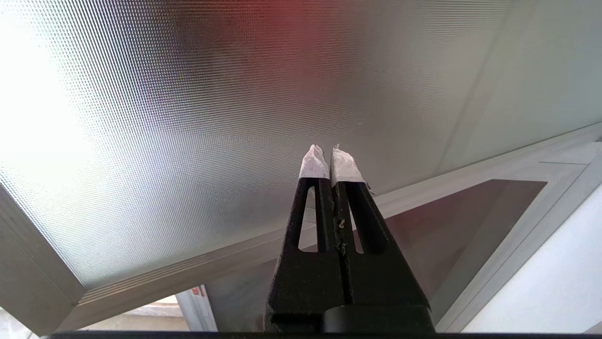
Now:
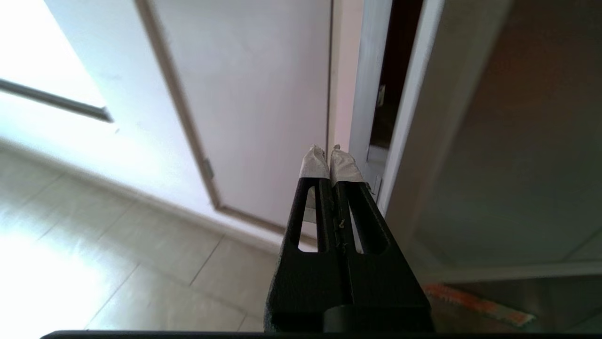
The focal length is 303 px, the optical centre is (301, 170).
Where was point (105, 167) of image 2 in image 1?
out of view
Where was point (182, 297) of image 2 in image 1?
out of view
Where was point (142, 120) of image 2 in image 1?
out of view
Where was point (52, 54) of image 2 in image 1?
out of view
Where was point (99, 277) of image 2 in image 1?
out of view
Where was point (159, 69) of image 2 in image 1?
out of view
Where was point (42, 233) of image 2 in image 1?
out of view
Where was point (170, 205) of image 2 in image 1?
out of view
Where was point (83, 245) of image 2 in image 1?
out of view
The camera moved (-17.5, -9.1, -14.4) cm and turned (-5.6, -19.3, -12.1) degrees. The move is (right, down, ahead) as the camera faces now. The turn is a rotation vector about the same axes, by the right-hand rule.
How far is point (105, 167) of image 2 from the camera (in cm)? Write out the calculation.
Same point in image 1: out of view, so can't triangulate
Estimated depth ≈ 164.8 cm
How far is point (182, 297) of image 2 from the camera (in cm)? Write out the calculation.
Same point in image 1: out of view, so can't triangulate
Estimated depth ≈ 134.4 cm
